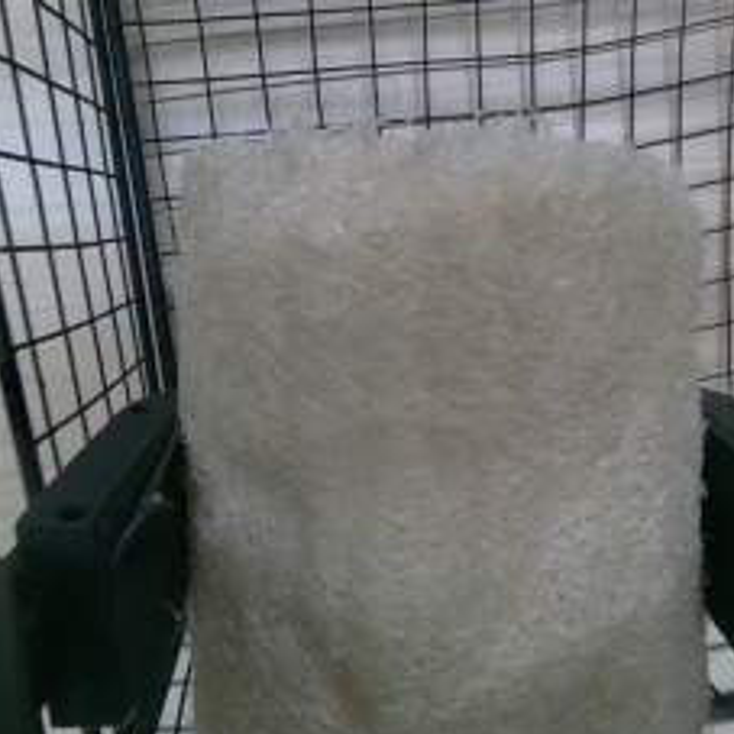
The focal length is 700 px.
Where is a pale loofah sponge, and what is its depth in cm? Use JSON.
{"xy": [438, 396], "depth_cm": 6.7}
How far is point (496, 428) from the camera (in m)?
0.068
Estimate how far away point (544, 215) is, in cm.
6.4
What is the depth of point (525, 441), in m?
0.068
